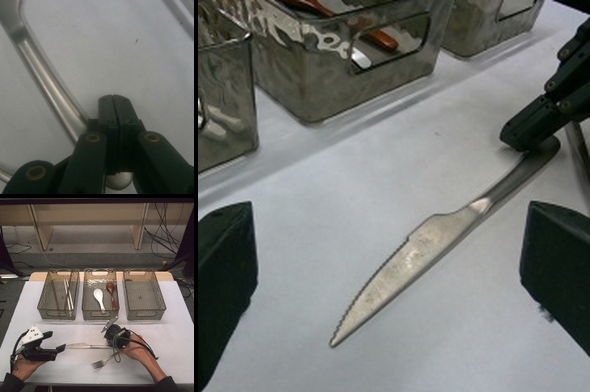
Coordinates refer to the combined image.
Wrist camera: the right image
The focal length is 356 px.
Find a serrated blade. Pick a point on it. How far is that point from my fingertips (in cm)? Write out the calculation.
Where the fingertips would meet: pixel (390, 219), depth ~ 11.4 cm
Serrated blade: pixel (399, 273), depth ~ 18.6 cm
Ahead = object depth - fingertip depth = 18.6 - 11.4 = 7.2 cm
Right of the fingertips ~ 1.1 cm
Down from the fingertips ~ 3.3 cm
Distance = sqrt(ahead**2 + right**2 + down**2) = sqrt(7.2**2 + 1.1**2 + 3.3**2) = 8.0 cm
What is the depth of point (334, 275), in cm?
18.2
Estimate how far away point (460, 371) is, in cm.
15.7
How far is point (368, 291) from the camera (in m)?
0.178
